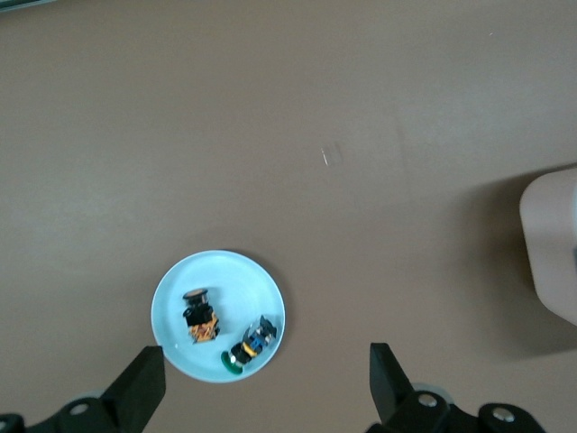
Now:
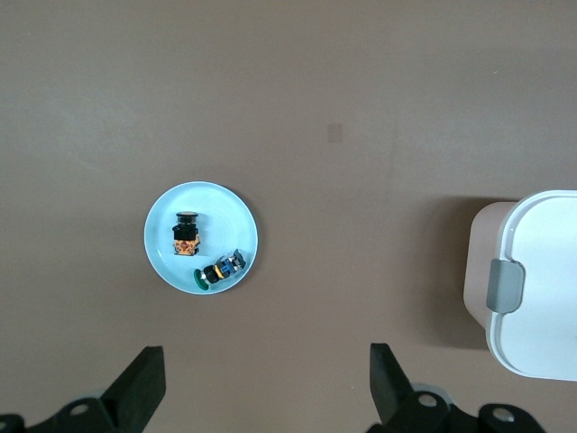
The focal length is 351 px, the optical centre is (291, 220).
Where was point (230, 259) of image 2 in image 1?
[258, 331]
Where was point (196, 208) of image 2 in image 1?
[204, 283]
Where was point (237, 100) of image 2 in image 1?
[214, 150]
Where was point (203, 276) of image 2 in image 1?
[232, 359]
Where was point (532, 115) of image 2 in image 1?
[547, 68]
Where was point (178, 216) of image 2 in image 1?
[186, 298]
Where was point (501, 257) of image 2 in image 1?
out of view
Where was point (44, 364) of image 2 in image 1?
out of view
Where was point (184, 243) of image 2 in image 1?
[200, 327]
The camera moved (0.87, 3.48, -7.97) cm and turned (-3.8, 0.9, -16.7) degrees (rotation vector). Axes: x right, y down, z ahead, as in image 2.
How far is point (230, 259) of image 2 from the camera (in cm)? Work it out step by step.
Match in image 1: (258, 331)
Lens distortion: small
Without the rotation = (258, 331) rotated by (3.8, -0.9, 16.7) degrees = (226, 292)
Shift in y = 292 − 259 = 33 px
Pixels from centre = 292 − 220 = 72 px
Depth = (focal length × move down − pixels from centre × move ahead) / shift = (351 × 3.48 − 72 × (-7.97)) / 33 = (1221.48 − (-573.84)) / 33 = 1795.32 / 33 = 54.4 cm
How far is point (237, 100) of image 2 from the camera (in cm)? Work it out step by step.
Match in image 1: (214, 150)
Lens distortion: small
Without the rotation = (214, 150) rotated by (3.8, -0.9, 16.7) degrees = (234, 105)
Shift in y = 105 − 100 = 5 px, too small to triangulate
Estimated depth ≈ 54.9 cm
